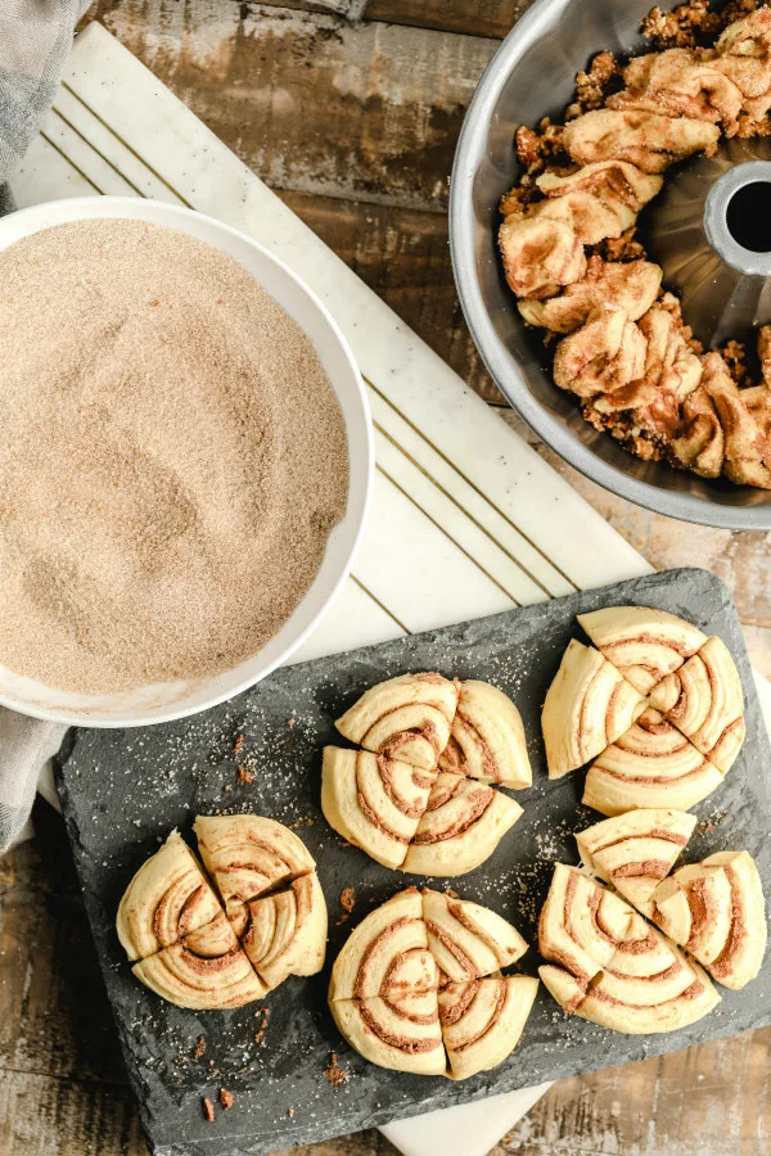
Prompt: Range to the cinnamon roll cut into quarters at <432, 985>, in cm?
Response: approx. 58.5 centimetres

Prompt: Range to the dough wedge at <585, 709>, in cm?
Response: approx. 58.8 centimetres

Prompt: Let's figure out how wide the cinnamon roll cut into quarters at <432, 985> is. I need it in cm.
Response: approx. 7.8 centimetres

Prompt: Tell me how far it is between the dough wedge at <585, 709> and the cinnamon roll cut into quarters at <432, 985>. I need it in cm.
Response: approx. 12.3 centimetres

